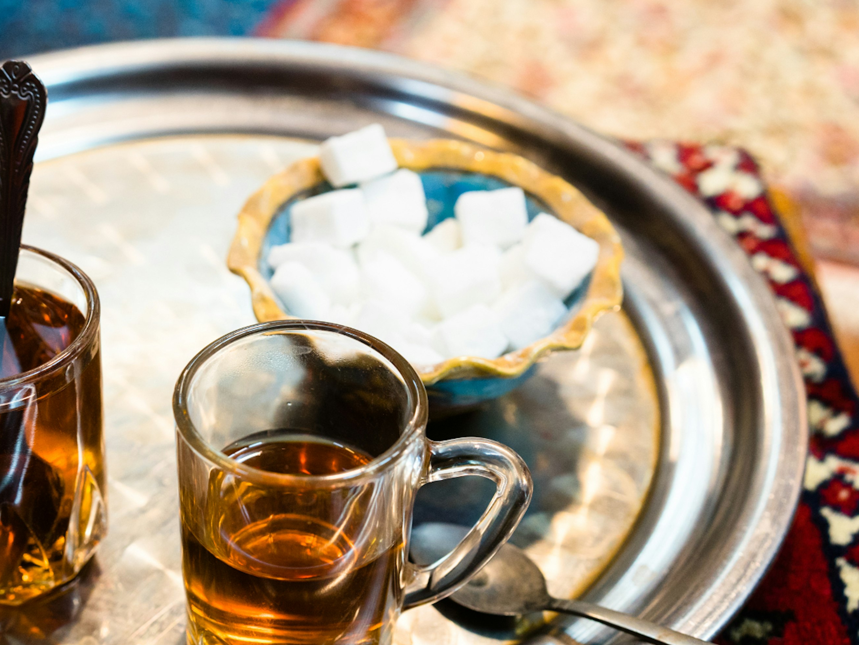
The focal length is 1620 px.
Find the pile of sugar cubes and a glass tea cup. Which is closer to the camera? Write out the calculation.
Pile of sugar cubes: at (422, 271), depth ≈ 45.3 cm
Glass tea cup: at (313, 512), depth ≈ 35.1 cm
Depths: 35.1 < 45.3
Closer to the camera: glass tea cup
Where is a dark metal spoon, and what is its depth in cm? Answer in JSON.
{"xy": [7, 453], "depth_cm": 37.8}
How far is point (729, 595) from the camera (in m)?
0.405
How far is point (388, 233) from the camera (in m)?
0.461
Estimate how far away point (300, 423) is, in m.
0.381
